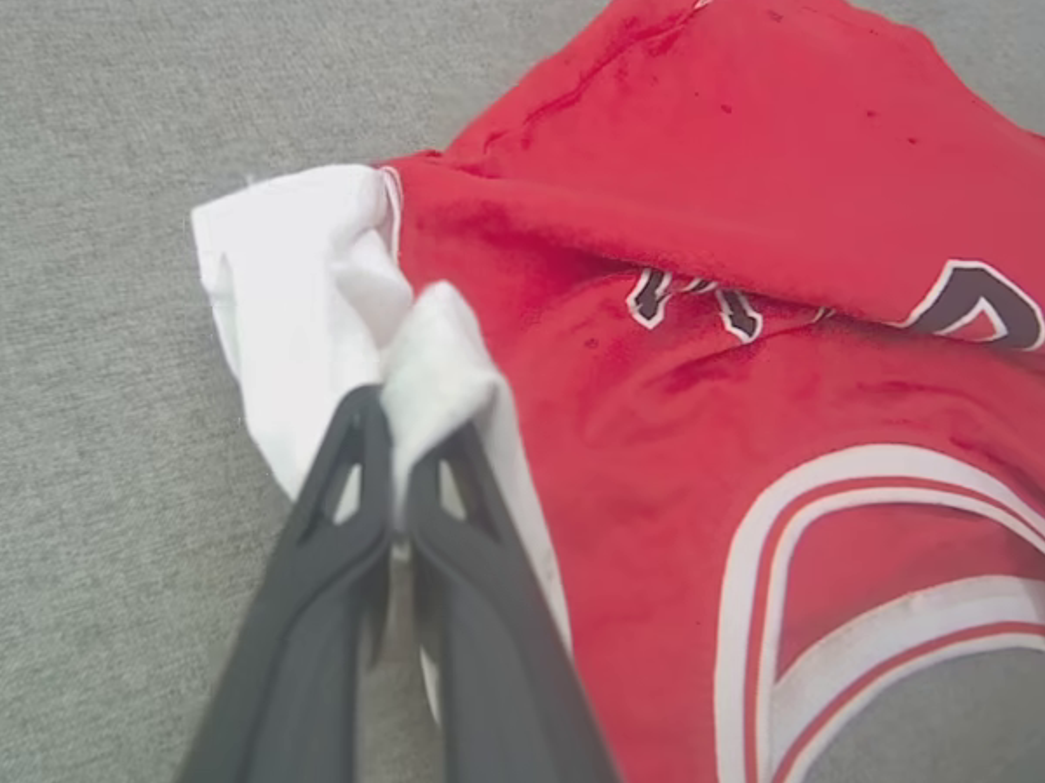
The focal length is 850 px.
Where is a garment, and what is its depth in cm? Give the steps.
Position in the image: (741, 213)
Opposite edges: (594, 23), (976, 649)
Span in pixels = √((976 − 594)² + (649 − 23)²) = 733 px
Physical span ≈ 23.7 cm
Distance = focal length × physical span / span in pixels = 850 × 23.7 / 733 = 27.5 cm
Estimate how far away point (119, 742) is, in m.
0.169
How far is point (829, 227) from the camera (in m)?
0.270
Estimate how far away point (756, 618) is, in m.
0.209
